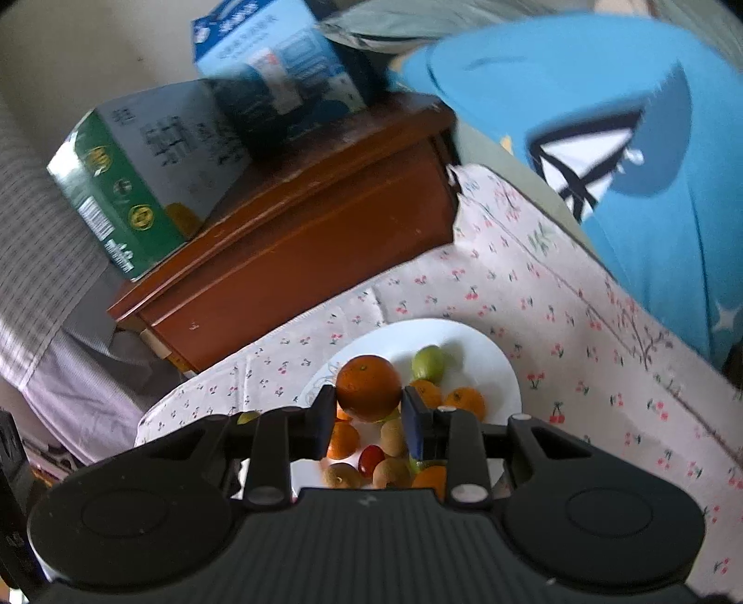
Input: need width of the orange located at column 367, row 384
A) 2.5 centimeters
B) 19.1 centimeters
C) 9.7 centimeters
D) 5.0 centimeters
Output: A) 2.5 centimeters
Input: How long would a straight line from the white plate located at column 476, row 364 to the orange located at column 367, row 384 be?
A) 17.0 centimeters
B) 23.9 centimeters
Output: A) 17.0 centimeters
